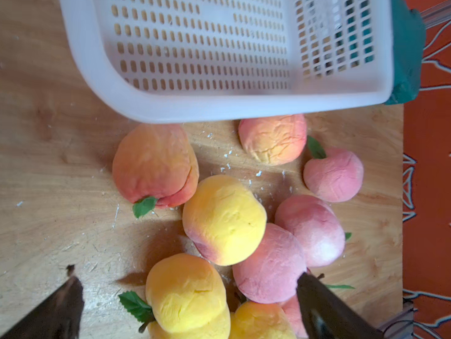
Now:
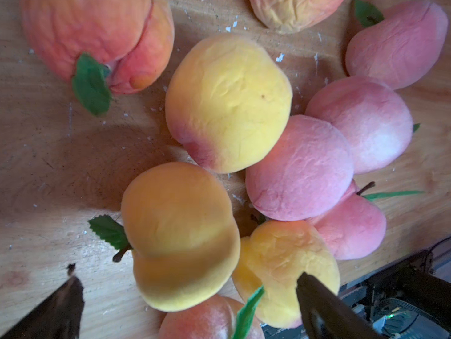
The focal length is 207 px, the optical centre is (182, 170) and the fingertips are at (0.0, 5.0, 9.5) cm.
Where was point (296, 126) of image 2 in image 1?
[269, 234]
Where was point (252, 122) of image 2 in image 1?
[242, 239]
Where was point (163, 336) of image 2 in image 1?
out of view
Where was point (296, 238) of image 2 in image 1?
[269, 318]
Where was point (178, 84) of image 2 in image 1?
[196, 206]
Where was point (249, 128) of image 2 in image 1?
[240, 242]
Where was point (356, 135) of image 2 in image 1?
[308, 241]
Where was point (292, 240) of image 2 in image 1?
[266, 320]
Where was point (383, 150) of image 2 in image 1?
[326, 254]
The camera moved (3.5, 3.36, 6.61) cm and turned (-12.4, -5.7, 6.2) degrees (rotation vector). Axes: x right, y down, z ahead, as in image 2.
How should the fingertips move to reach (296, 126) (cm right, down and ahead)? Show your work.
Match in image 1: (269, 234)
Lens distortion: small, but non-square pixels can throw off triangulation
Depth by eye: about 14.5 cm
Right of the camera: about 8.0 cm
Down from the camera: about -2.8 cm
Offset = (right, down, depth) - fingertips = (8.0, -2.8, 14.5) - (0.0, 5.0, 9.5) = (8.0, -7.8, 5.0) cm
Between the fingers? no
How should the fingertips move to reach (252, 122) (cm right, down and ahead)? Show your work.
Match in image 1: (242, 239)
Lens distortion: small, but non-square pixels can throw off triangulation
Depth by eye: about 11.2 cm
Right of the camera: about 3.8 cm
Down from the camera: about -2.4 cm
Offset = (right, down, depth) - fingertips = (3.8, -2.4, 11.2) - (0.0, 5.0, 9.5) = (3.8, -7.4, 1.7) cm
Between the fingers? no
